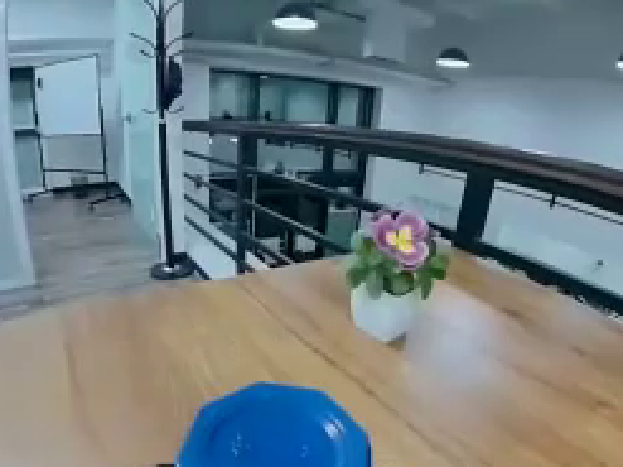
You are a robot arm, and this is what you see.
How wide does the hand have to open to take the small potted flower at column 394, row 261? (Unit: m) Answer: 0.094 meters
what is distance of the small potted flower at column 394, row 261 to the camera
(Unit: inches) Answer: 14.6 inches
